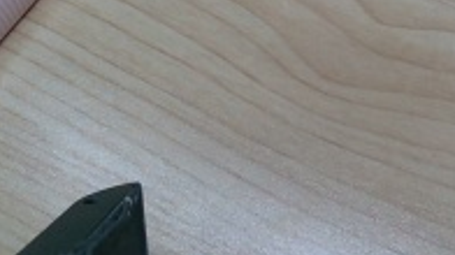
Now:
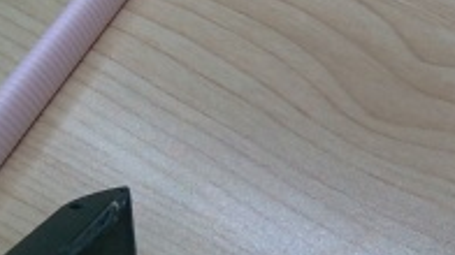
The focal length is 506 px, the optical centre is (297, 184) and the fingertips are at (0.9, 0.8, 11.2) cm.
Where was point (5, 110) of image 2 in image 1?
out of view
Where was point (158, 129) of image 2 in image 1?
[94, 97]
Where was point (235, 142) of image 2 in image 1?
[177, 109]
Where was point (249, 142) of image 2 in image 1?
[192, 108]
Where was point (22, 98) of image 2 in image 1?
out of view
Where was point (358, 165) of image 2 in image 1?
[309, 129]
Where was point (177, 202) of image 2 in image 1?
[110, 172]
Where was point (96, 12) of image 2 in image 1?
out of view
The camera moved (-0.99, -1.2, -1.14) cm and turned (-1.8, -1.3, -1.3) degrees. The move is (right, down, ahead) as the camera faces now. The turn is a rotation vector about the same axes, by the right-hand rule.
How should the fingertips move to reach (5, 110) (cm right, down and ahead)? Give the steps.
Match in image 1: out of view, so can't triangulate
Depth by eye ≈ 13.1 cm
Right of the camera = (x - centre x) · depth / focal length = (5 - 297) · 13.1 / 506 = -7.6 cm
Down from the camera = (y - centre y) · depth / focal length = (110 - 184) · 13.1 / 506 = -1.9 cm
Offset = (right, down, depth) - fingertips = (-7.6, -1.9, 13.1) - (0.9, 0.8, 11.2) = (-8.5, -2.7, 1.9) cm
Between the fingers? no
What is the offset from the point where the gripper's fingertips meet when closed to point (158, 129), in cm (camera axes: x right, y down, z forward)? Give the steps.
Match in image 1: (94, 97)
Lens distortion: small
Corrected for the turn = (94, 97) rotated by (1.8, 1.3, 1.3) degrees = (108, 77)
Parallax in y = 77 - 129 = -52 px
Pixels from centre = 77 - 184 = -107 px
Depth = (focal length · move down - pixels from centre · move ahead) / parallax = (506 · (-1.2) - (-107) · (-1.14)) / (-52) = (-607.2 - 121.98) / (-52) = -729.18 / (-52) = 14.0 cm
Right of the camera = (x - centre x) · depth / focal length = (158 - 297) · 14.0 / 506 = -3.8 cm
Down from the camera = (y - centre y) · depth / focal length = (129 - 184) · 14.0 / 506 = -1.5 cm
Offset = (right, down, depth) - fingertips = (-3.8, -1.5, 14.0) - (0.9, 0.8, 11.2) = (-4.7, -2.3, 2.8) cm
Between the fingers? no
